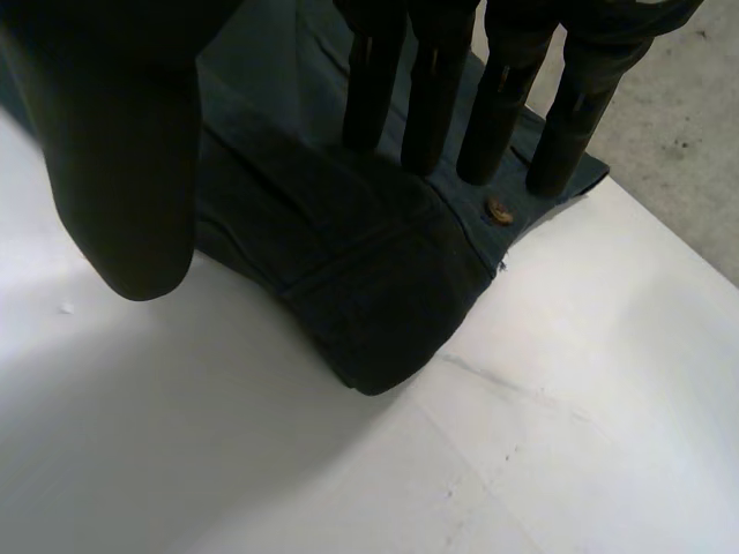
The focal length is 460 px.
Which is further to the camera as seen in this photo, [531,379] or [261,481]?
[531,379]

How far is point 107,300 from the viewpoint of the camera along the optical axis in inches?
4.83

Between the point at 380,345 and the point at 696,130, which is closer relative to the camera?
the point at 380,345

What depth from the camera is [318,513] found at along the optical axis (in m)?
0.11

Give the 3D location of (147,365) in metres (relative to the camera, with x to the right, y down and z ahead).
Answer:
(-0.056, 0.024, 0.116)

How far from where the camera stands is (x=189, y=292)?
0.14 metres

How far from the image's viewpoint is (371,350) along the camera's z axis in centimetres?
15.2

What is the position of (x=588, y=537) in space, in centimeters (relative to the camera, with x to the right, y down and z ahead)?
(7.4, 8.7, 14.9)

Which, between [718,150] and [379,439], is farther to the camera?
[718,150]

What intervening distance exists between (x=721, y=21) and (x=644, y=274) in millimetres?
330

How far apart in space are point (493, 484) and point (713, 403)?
0.20 meters

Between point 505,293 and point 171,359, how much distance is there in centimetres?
16.3

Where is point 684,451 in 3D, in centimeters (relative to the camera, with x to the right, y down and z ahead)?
(15.0, 8.4, 21.2)

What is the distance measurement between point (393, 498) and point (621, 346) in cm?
18.6

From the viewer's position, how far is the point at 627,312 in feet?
0.94

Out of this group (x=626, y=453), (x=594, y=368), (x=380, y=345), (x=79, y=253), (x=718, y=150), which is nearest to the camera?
(x=79, y=253)

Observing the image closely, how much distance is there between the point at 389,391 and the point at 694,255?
0.50 m

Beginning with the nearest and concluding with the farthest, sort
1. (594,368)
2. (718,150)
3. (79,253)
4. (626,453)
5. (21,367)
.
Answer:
(21,367), (79,253), (626,453), (594,368), (718,150)

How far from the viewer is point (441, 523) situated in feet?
0.42

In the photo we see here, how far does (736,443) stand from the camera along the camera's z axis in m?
0.24

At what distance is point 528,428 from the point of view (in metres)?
0.17

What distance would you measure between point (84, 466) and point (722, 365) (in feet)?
1.21

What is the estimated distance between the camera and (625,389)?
223mm
